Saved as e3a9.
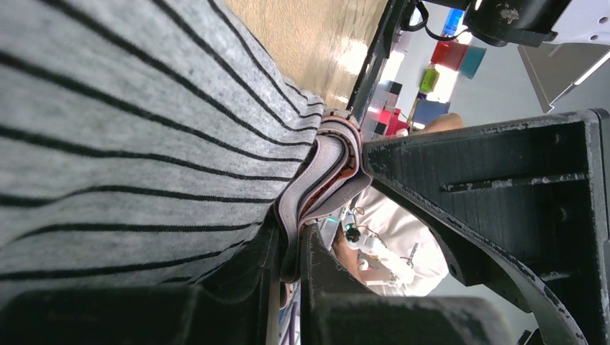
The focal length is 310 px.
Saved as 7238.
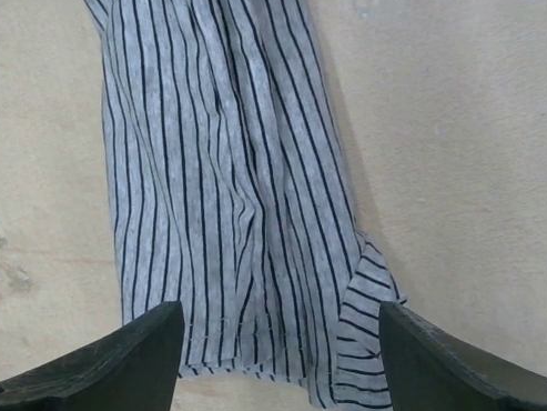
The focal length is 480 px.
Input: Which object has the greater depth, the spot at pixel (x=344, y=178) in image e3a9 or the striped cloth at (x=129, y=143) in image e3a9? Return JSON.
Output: {"answer": "spot at pixel (x=344, y=178) in image e3a9"}
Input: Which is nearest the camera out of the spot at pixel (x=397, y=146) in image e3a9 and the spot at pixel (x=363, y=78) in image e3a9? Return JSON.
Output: {"answer": "spot at pixel (x=397, y=146) in image e3a9"}
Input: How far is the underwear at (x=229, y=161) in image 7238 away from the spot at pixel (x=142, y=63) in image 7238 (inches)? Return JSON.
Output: {"answer_in": 2.0}
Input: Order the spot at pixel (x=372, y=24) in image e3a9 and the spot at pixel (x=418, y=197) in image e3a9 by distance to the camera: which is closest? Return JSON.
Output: {"answer": "spot at pixel (x=418, y=197) in image e3a9"}
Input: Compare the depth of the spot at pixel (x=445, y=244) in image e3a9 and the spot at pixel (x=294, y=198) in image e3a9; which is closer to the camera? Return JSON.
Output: {"answer": "spot at pixel (x=294, y=198) in image e3a9"}
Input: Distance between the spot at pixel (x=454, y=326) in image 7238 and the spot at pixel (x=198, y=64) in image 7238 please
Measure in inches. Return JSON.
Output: {"answer_in": 5.5}
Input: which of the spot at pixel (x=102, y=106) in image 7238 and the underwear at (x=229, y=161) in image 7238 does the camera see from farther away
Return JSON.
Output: {"answer": "spot at pixel (x=102, y=106) in image 7238"}
